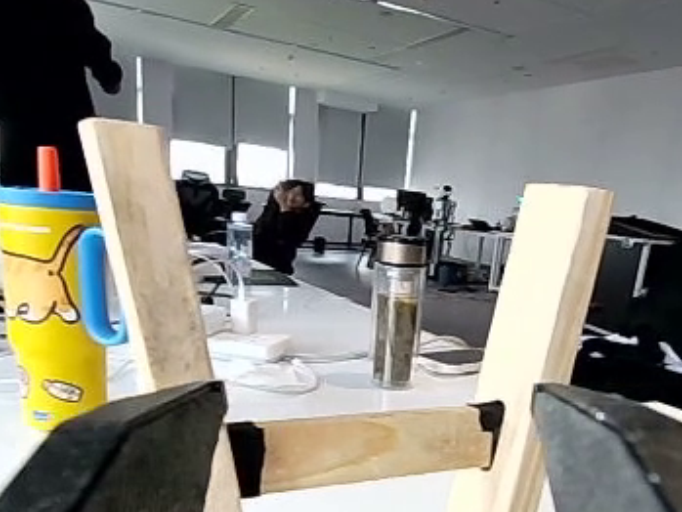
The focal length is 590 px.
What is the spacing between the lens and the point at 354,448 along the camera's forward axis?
8.01 inches

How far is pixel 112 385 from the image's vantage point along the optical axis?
0.645m

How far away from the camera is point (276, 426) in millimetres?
194

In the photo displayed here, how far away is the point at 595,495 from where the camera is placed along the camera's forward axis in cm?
7.0

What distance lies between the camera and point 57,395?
1.711ft

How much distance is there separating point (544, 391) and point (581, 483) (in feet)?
0.059

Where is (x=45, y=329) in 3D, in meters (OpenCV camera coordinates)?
(-0.249, 0.064, 0.513)

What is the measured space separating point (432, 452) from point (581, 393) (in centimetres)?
14.2

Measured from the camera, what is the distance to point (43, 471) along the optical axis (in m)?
0.064

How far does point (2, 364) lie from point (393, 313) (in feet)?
1.509

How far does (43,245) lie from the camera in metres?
0.504

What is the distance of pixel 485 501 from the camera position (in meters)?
0.224

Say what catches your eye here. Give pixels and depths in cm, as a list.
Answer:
- standing legs (170, 356): 17.0 cm

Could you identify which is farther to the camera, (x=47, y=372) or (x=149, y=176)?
(x=47, y=372)

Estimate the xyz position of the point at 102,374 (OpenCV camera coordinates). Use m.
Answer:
(-0.220, 0.110, 0.548)
